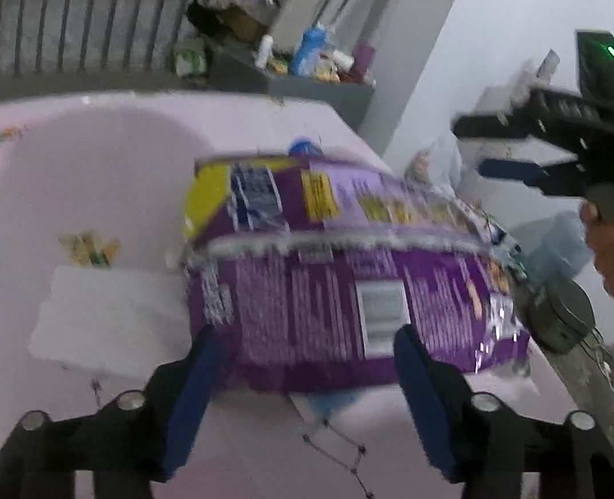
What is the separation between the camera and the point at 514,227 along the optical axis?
1550mm

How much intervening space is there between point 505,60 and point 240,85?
133.7 cm

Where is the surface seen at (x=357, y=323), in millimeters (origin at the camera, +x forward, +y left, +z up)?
(154, -22, -33)

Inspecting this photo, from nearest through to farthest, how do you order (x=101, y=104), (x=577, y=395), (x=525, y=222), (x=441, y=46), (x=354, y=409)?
(x=354, y=409), (x=101, y=104), (x=577, y=395), (x=441, y=46), (x=525, y=222)

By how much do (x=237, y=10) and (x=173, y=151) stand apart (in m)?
1.495

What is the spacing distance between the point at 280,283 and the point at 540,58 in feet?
5.953

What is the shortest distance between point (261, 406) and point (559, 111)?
0.231 m

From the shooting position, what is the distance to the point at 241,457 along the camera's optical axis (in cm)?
14.0

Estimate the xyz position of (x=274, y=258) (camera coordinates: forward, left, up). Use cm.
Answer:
(16.8, 1.5, -0.4)

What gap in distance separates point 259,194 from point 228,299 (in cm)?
6.4

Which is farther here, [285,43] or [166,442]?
[285,43]

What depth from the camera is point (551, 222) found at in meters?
1.383

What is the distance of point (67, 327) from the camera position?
0.155 meters

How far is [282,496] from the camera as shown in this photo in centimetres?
13.1

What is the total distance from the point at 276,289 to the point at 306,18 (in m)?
1.421

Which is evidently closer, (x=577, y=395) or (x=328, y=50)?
(x=577, y=395)

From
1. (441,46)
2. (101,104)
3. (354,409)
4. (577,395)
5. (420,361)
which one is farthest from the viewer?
(441,46)

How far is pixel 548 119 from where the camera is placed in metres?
0.159

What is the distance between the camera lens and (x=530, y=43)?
4.057 feet

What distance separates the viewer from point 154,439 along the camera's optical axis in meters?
0.062

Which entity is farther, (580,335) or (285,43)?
(285,43)

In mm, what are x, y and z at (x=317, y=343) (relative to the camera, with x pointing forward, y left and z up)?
(149, -5, -41)

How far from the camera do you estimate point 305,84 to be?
1.061 m
